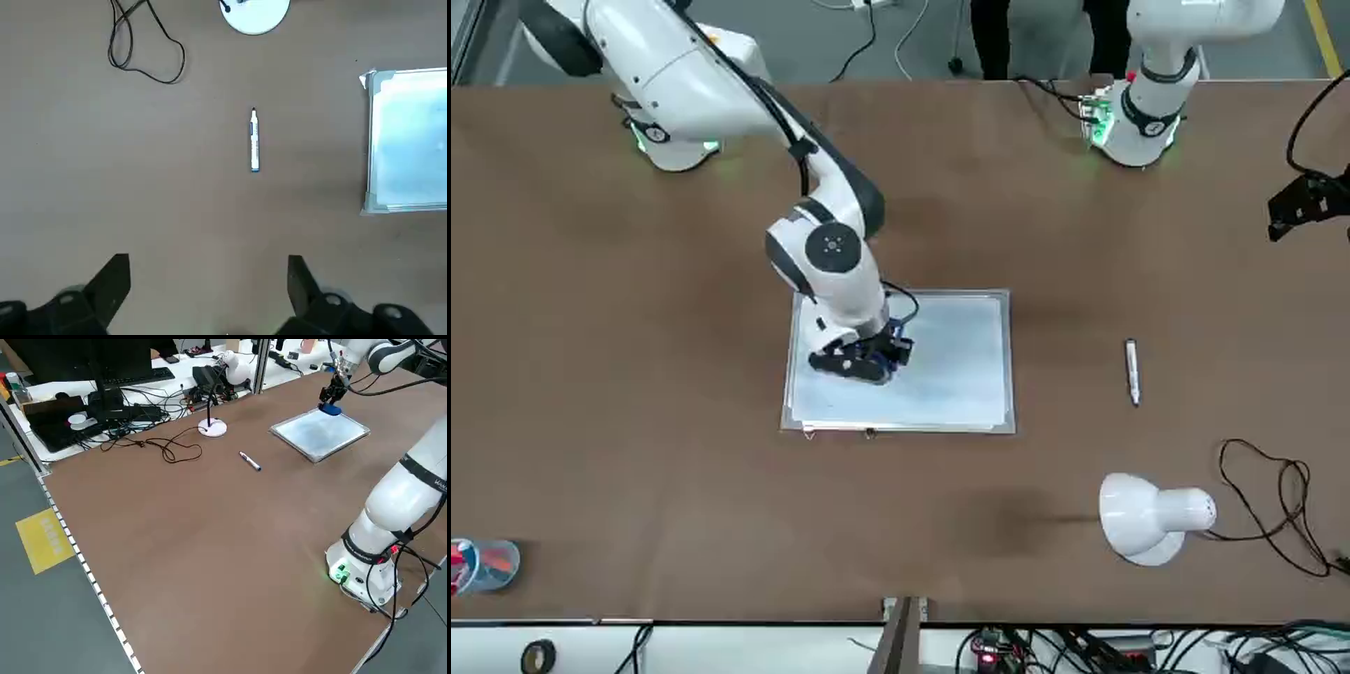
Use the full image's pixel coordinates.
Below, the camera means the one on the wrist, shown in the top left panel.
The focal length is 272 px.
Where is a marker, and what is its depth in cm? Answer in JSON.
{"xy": [254, 141], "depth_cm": 57.6}
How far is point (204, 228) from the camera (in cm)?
61.9
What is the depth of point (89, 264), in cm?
65.2
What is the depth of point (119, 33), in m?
0.562
